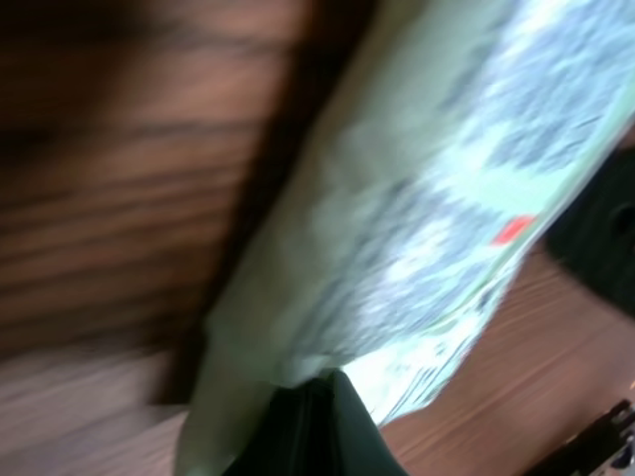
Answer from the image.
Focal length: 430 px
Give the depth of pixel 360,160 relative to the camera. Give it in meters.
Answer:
The camera is 0.065 meters from pixel 360,160.
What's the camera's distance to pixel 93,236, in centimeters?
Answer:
I'd estimate 6.3 centimeters.
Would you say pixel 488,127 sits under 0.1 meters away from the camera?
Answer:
yep
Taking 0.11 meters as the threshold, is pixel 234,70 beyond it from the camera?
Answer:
nope
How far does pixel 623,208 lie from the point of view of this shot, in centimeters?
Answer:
8.5 centimeters.
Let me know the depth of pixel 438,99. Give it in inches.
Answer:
It's 2.4 inches away.
